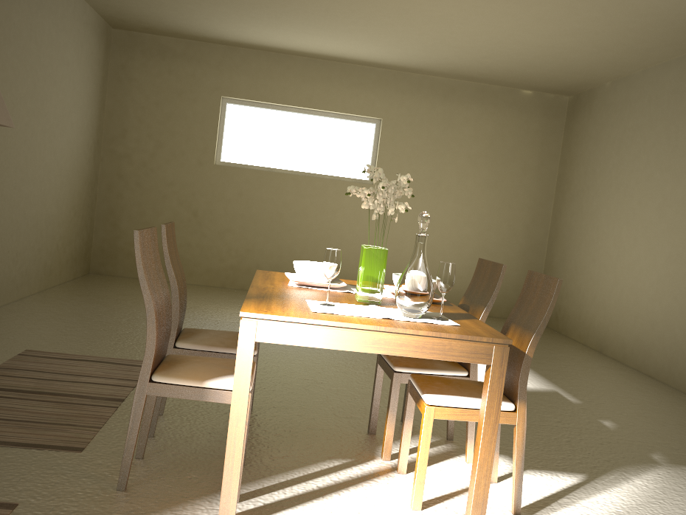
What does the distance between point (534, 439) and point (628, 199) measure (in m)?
3.84

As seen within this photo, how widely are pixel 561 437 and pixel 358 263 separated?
480 centimetres

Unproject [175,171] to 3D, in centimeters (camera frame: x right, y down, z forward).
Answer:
(-208, -107, 814)

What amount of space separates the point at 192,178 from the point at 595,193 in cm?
482

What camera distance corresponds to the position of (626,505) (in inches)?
118

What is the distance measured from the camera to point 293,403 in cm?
393

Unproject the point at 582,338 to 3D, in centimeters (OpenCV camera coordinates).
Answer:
(271, 91, 737)

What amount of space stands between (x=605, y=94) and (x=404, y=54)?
7.74 ft

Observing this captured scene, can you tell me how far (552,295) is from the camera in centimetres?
269

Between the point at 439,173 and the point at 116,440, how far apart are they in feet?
20.3

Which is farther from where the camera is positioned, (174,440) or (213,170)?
(213,170)

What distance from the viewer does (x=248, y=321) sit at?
2317 mm

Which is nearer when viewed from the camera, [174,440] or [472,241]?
[174,440]

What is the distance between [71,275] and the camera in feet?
24.4

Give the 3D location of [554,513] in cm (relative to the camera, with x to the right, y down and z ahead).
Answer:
(91, 111, 281)

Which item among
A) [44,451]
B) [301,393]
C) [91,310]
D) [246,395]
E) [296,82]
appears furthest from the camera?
[296,82]

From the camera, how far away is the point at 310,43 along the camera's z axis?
7449 mm

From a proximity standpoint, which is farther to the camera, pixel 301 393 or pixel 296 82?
pixel 296 82

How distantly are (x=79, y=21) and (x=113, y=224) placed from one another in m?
2.45

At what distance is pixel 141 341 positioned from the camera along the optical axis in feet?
16.4

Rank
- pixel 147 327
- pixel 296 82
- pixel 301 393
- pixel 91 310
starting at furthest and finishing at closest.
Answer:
pixel 296 82
pixel 91 310
pixel 301 393
pixel 147 327

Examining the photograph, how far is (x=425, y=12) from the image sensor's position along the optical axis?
5.77m

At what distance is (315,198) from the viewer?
832 centimetres
